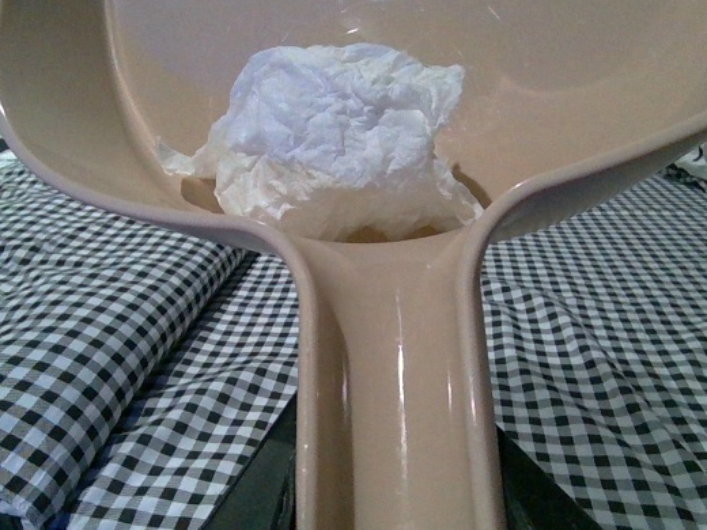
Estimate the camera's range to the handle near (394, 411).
0.080 m
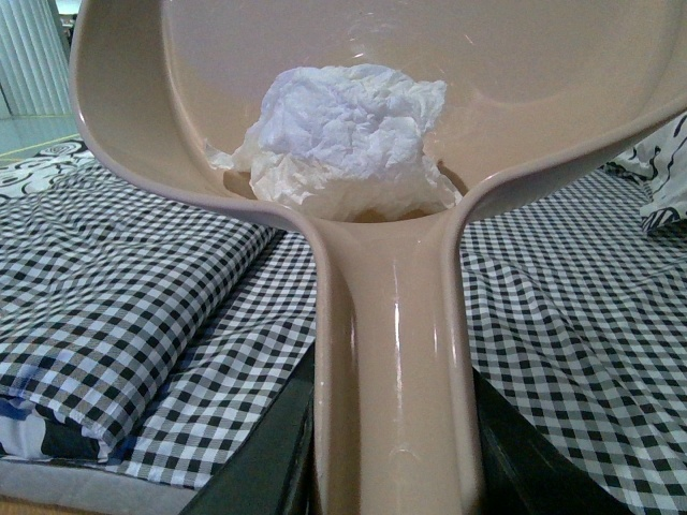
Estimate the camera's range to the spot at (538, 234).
0.807 m
